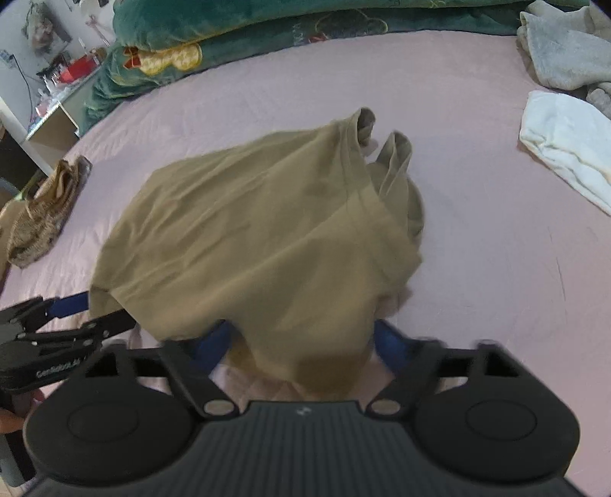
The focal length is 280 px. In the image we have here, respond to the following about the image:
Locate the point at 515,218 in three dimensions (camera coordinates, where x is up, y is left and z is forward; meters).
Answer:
(0.032, -0.173, 0.184)

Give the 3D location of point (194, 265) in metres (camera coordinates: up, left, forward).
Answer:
(-0.005, 0.069, 0.171)

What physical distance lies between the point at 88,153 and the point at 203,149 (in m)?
0.494

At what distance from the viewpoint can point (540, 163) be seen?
202 millimetres

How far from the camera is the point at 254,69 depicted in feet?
1.615

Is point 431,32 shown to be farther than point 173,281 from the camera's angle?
Yes

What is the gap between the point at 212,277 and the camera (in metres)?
0.164

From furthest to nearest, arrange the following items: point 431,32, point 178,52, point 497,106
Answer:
point 178,52 → point 431,32 → point 497,106

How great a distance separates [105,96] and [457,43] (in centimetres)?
100.5

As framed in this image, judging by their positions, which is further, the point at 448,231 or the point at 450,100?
the point at 450,100

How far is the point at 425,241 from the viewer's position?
0.649 feet

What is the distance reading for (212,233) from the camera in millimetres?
171

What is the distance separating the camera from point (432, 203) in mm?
214

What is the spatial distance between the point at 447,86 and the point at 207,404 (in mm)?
437

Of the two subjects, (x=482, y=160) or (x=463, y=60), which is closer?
(x=482, y=160)

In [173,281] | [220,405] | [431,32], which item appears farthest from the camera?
[431,32]

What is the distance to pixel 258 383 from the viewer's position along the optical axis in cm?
16.2

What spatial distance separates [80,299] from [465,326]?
32.8cm

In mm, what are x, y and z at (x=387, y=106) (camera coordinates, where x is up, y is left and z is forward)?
(186, -104, 307)

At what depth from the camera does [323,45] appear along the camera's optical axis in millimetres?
490

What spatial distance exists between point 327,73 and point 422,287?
1.283 ft

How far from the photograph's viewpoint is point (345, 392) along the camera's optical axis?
13.7 centimetres

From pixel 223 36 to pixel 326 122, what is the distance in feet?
1.495
